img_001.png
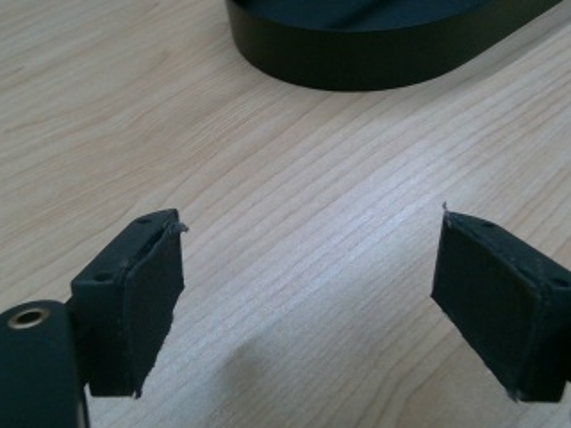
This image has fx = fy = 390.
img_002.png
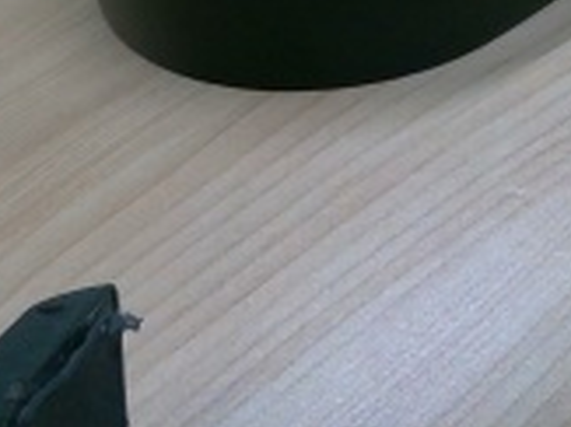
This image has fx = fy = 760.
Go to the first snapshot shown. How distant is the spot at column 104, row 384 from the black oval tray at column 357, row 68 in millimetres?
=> About 159 mm.
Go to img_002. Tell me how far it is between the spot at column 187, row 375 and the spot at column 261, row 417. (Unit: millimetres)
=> About 18 mm.
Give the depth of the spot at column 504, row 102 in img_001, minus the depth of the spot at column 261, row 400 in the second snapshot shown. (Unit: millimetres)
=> 29 mm.
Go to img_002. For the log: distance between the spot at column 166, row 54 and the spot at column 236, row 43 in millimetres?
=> About 25 mm.
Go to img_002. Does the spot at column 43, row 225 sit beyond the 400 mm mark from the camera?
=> Nope.
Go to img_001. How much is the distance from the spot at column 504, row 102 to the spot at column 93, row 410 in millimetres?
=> About 198 mm.
